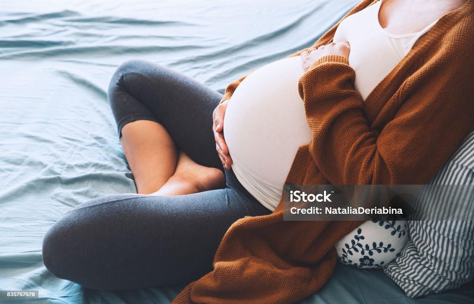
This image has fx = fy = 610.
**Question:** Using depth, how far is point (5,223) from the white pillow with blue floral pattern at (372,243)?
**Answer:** 0.87 metres

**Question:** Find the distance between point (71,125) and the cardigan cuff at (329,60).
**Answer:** 0.84 metres

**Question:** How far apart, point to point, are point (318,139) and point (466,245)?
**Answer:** 0.37 metres

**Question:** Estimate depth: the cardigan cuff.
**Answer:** 1.38 metres

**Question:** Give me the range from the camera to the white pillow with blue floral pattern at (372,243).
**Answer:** 1.31 metres

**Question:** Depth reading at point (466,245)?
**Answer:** 1.24 metres

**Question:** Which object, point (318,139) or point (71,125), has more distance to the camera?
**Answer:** Point (71,125)

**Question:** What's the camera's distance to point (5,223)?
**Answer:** 1.48 metres

